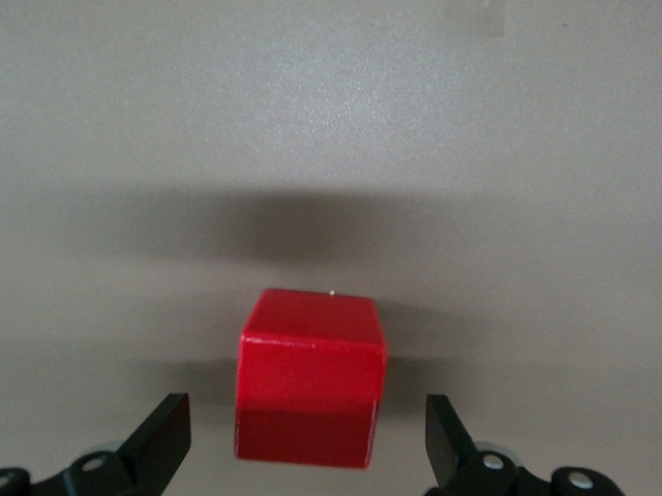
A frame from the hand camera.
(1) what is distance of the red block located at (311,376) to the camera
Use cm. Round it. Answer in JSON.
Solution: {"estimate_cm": 13}
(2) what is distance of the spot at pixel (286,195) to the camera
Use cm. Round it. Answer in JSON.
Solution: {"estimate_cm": 17}
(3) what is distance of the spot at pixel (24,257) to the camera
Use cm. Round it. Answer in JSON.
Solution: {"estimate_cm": 17}
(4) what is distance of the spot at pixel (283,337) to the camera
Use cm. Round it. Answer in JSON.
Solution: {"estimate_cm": 13}
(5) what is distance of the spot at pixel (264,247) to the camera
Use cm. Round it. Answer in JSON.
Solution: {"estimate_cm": 17}
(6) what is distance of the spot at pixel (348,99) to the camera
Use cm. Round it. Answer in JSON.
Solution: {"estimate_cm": 16}
